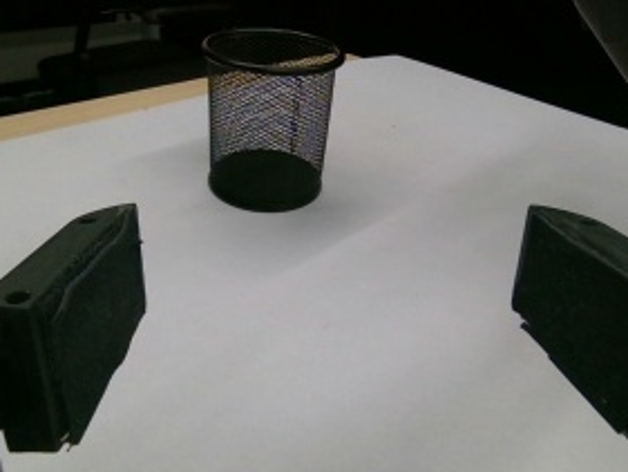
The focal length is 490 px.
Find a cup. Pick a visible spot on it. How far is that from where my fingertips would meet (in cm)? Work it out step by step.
Where the fingertips would meet: pixel (342, 241), depth ≈ 11.2 cm
Cup: pixel (262, 171), depth ≈ 31.4 cm
Forward = object depth − fingertip depth = 31.4 − 11.2 = 20.2 cm
Right of the fingertips ≈ -3.3 cm
Down from the fingertips ≈ -4.2 cm
Total distance = √(forward² + right² + down²) = √(20.2² + (-3.3)² + (-4.2)²) = 20.9 cm
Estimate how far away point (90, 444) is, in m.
0.19
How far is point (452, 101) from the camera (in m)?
0.55
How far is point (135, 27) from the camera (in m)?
1.60
